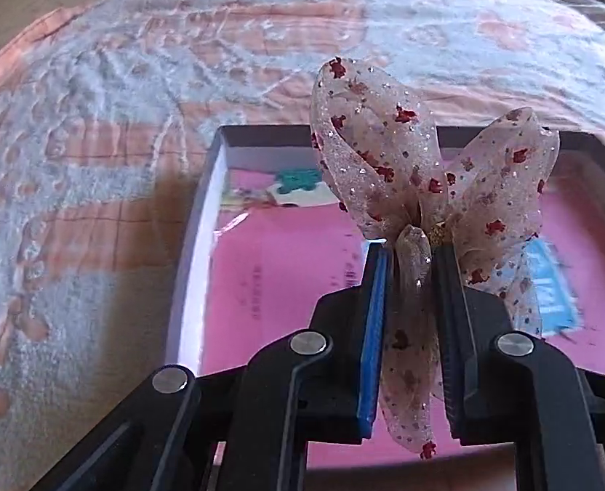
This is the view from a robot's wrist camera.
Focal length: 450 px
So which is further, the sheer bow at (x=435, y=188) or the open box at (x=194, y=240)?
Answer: The open box
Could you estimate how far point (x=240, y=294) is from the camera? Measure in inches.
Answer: 9.9 inches
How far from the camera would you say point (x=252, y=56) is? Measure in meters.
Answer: 0.455 meters
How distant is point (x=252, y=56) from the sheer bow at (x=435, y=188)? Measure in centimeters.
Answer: 39.3 centimeters
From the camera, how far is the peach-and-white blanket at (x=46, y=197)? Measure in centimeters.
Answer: 30.3 centimeters
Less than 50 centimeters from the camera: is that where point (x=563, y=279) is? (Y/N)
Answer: Y
